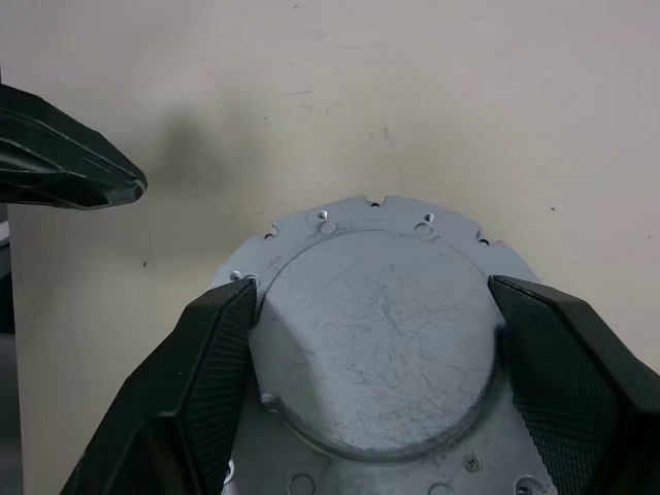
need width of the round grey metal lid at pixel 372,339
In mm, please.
67 mm

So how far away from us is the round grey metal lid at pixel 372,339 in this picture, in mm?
89 mm

